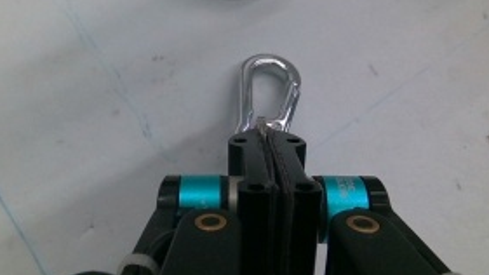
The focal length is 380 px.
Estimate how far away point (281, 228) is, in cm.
8.2
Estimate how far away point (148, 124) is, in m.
0.14
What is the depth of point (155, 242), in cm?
7.4
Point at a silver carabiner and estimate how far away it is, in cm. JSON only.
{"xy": [268, 63], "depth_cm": 14.9}
